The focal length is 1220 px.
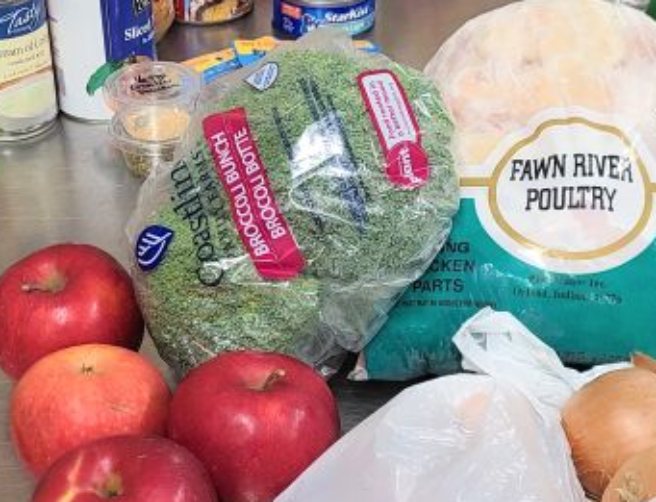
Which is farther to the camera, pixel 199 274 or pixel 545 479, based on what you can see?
pixel 199 274

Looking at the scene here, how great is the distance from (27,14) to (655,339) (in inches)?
23.7

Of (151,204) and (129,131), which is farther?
(129,131)

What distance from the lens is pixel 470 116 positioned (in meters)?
0.91

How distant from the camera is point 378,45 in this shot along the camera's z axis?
1.32 m

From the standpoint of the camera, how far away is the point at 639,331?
87cm

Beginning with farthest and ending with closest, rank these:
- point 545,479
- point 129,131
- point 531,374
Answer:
point 129,131 > point 531,374 > point 545,479

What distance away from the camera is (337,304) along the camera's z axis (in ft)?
2.79

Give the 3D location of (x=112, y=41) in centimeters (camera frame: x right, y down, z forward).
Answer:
(-20, -19, 114)

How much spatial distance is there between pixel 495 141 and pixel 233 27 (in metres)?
0.54

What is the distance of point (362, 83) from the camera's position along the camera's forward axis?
0.87 m

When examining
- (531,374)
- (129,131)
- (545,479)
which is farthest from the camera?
(129,131)

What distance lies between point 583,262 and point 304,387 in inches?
9.0

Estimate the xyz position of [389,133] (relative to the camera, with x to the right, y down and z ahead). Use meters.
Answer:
(0.04, -0.08, 0.85)

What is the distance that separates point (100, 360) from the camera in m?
0.81

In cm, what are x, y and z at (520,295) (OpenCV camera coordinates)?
(14, 3, 87)

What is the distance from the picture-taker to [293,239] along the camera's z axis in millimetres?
834

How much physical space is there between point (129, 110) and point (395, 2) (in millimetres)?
411

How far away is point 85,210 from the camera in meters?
1.08

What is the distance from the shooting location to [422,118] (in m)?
0.87

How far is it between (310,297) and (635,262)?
9.2 inches

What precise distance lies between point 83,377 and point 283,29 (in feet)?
1.90
